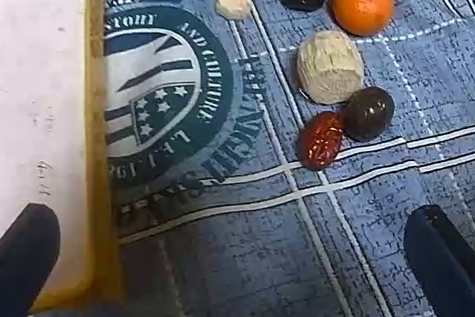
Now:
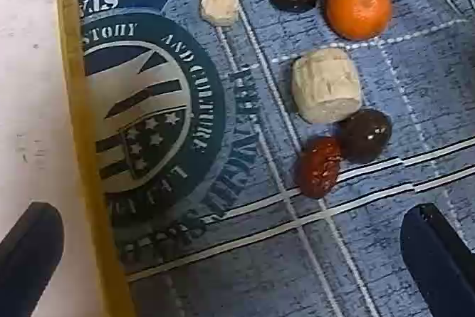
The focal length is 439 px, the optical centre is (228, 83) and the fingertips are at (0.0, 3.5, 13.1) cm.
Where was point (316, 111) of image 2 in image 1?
[318, 84]
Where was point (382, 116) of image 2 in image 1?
[384, 93]
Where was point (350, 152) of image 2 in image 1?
[353, 129]
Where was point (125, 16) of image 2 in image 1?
[146, 8]
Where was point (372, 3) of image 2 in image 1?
out of view
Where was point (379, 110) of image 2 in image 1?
[381, 88]
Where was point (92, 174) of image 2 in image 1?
[98, 140]
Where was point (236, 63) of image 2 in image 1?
[246, 50]
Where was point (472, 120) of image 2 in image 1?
out of view
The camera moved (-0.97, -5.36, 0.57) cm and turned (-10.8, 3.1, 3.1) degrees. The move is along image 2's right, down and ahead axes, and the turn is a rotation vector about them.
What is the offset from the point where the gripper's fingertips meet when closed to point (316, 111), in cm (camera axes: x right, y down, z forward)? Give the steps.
Match in image 1: (318, 84)
Lens distortion: small
With the camera's turn undone = (318, 84) rotated by (10.8, -3.1, -3.1) degrees = (293, -4)
Parallax in y = -4 - 111 = -115 px
Pixels from centre = -4 - 83 = -87 px
Depth = (focal length × move down - pixels from centre × move ahead) / parallax = (439 × (-5.36) - (-87) × 0.57) / (-115) = (-2353.04 - (-49.59)) / (-115) = -2303.45 / (-115) = 20.0 cm
Right of the camera = (x - centre x) × depth / focal length = (316 - 228) × 20.0 / 439 = 4.0 cm
Down from the camera = (y - centre y) × depth / focal length = (111 - 83) × 20.0 / 439 = 1.3 cm
From the fingertips = (right, down, depth) - fingertips = (4.0, 1.3, 20.0) - (0.0, 3.5, 13.1) = (4.0, -2.2, 6.9) cm
Between the fingers? no
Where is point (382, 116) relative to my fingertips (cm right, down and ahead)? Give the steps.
Match in image 1: (384, 93)
Lens distortion: small
With the camera's turn undone = (384, 93) rotated by (10.8, -3.1, -3.1) degrees = (358, 2)
Parallax in y = 2 - 116 = -114 px
Pixels from centre = 2 - 83 = -81 px
Depth = (focal length × move down - pixels from centre × move ahead) / parallax = (439 × (-5.36) - (-81) × 0.57) / (-114) = (-2353.04 - (-46.17)) / (-114) = -2306.87 / (-114) = 20.2 cm
Right of the camera ≈ 7.4 cm
Down from the camera ≈ 1.6 cm
From the fingertips = (right, down, depth) - fingertips = (7.4, 1.6, 20.2) - (0.0, 3.5, 13.1) = (7.4, -1.9, 7.1) cm
Between the fingers? no
